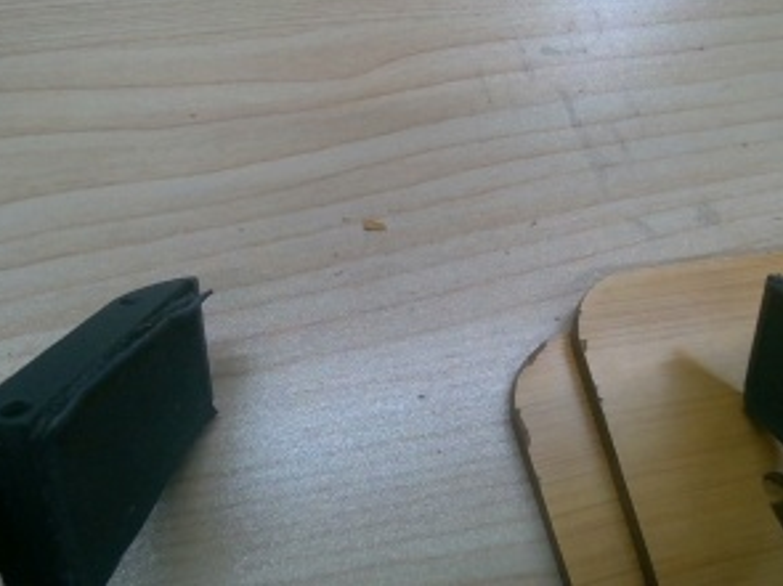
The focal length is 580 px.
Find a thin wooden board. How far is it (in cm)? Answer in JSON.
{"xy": [556, 428], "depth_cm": 9.7}
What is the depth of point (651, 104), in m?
0.141
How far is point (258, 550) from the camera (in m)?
0.088
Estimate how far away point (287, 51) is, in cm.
13.9
